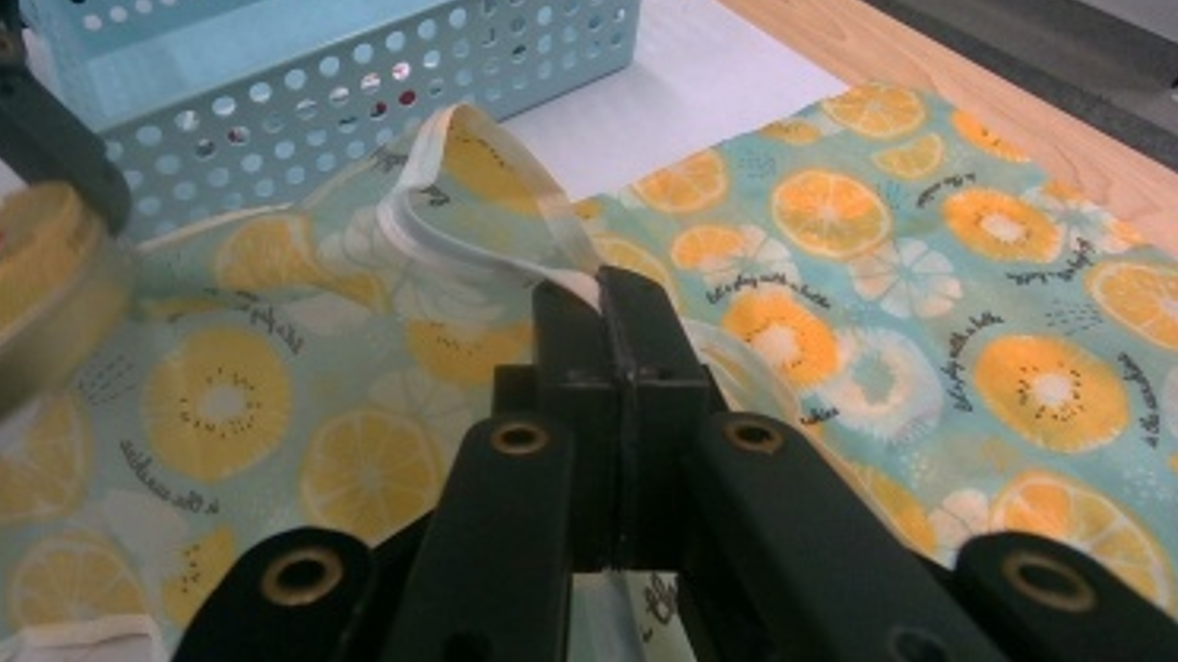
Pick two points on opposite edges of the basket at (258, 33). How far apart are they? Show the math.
True span ≈ 27.6 cm
Opposite edges: (45, 72), (603, 72)
Span in the image = 603 − 45 = 558 px
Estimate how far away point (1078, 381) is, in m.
0.244
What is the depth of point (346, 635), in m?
0.052
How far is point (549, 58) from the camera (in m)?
0.340
